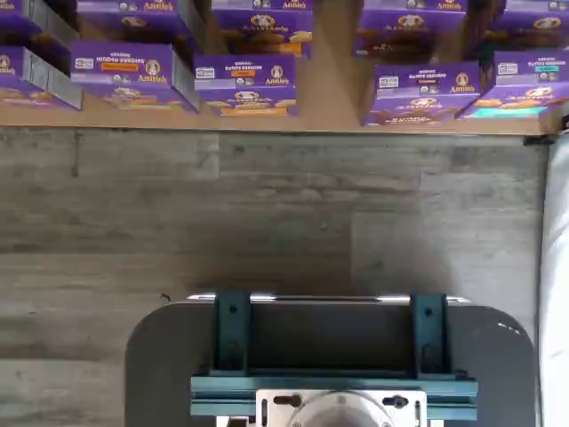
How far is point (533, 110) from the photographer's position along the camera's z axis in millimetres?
860

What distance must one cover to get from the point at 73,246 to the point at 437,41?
0.736 metres

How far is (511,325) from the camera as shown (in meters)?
0.656

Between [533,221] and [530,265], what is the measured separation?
0.081m

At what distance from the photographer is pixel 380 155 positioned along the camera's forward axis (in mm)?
991

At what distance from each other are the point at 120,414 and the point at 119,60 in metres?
0.652

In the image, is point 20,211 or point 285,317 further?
point 20,211

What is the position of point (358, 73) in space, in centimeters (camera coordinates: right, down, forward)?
(11.3, -25.3, 90.8)

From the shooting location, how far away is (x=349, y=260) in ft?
3.274

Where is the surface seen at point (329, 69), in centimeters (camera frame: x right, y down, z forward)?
(6.3, -26.0, 91.1)

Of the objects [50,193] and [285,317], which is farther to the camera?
[50,193]

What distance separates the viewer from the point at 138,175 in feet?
3.317

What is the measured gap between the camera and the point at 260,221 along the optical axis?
1.003 m

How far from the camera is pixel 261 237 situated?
1.004 meters

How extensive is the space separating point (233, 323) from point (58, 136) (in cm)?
59.5

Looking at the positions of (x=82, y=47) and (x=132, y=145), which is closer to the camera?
(x=82, y=47)

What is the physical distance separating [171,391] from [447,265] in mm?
560

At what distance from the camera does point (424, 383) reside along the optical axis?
0.603 metres

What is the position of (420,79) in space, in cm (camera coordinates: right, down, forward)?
(17.1, -19.1, 71.8)

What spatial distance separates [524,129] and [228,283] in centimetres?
58.9

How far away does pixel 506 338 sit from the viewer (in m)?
0.654
